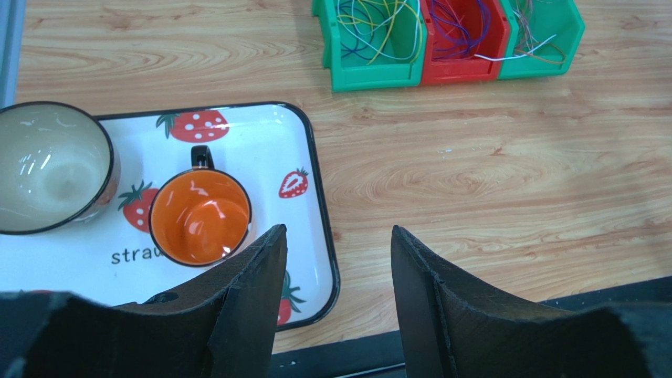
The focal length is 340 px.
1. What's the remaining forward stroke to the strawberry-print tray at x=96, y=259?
That'd be 8.9 cm.
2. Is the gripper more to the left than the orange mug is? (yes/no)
No
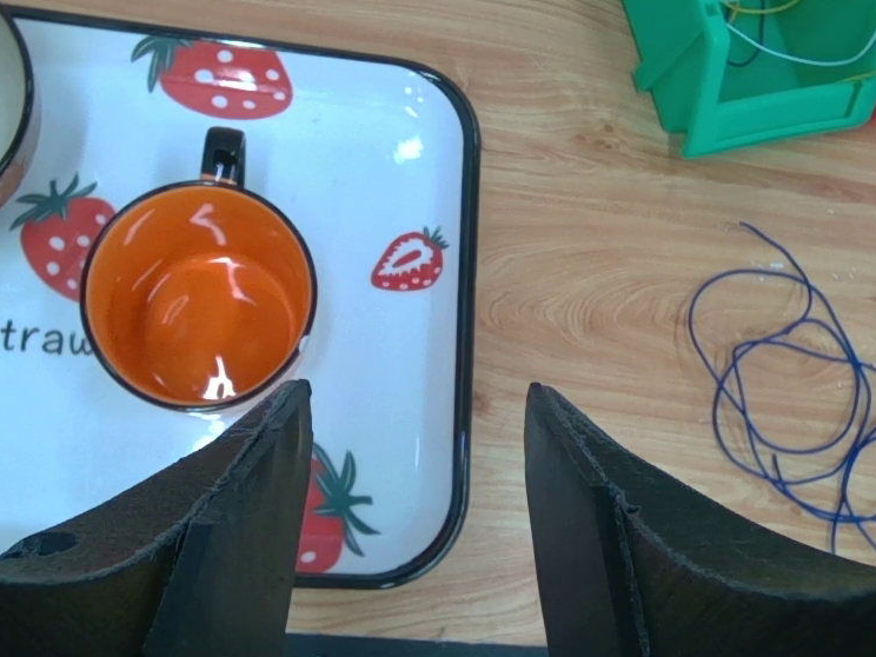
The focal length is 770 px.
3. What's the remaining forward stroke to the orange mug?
That'd be 16.2 cm.
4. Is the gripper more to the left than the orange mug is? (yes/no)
No
